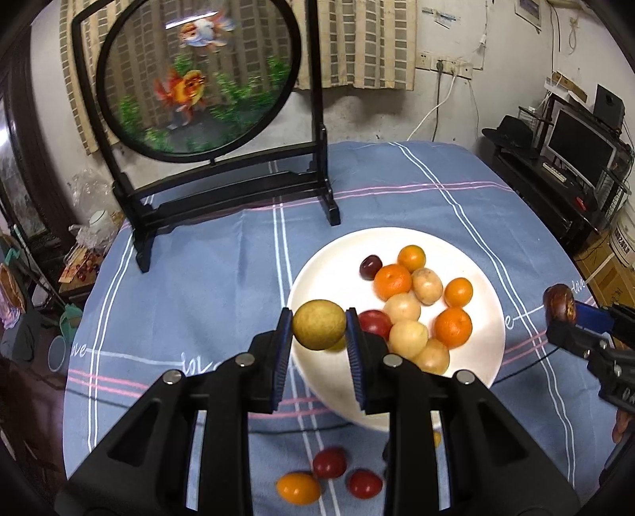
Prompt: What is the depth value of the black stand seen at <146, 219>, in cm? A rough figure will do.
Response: 36 cm, roughly.

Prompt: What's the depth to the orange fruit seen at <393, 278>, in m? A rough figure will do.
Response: Roughly 0.26 m.

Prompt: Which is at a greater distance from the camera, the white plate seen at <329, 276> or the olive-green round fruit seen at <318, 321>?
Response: The white plate.

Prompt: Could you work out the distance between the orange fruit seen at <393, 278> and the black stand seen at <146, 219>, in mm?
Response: They're about 413 mm apart.

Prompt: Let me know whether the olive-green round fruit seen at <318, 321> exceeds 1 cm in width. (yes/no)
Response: Yes.

